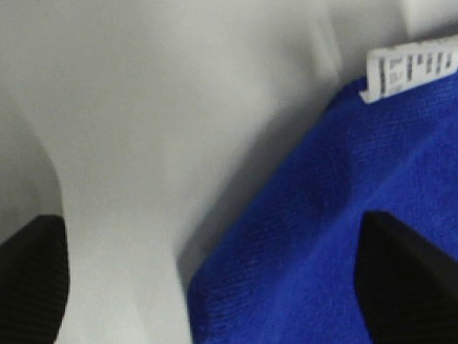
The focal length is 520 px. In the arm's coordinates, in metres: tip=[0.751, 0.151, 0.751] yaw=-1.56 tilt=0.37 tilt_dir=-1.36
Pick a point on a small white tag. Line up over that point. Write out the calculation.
Small white tag: at (398, 68)
Spot straight below the gripper: (178, 207)
Gap right in the image ≈ 0.048 m
Gap up in the image ≈ 0.040 m
Image right, in the arm's axes = (cos(yaw), sin(yaw)) = (cos(-1.56), sin(-1.56)) = (0.011, -1.000)
Image up, in the arm's axes = (-sin(yaw), cos(yaw)) = (1.000, 0.011)
Move = gap right × image right + gap up × image up = 0.048 × (0.011, -1.000) + 0.040 × (1.000, 0.011) = (0.041, -0.048) m
Target = tip + move = (0.751, 0.151) + (0.041, -0.048) = (0.792, 0.103) m
Distance to move = √(0.041² + (-0.048)²) = 0.063 m
Lined up to begin with (within 0.02 m)? 0.063 ≥ 0.02, so no
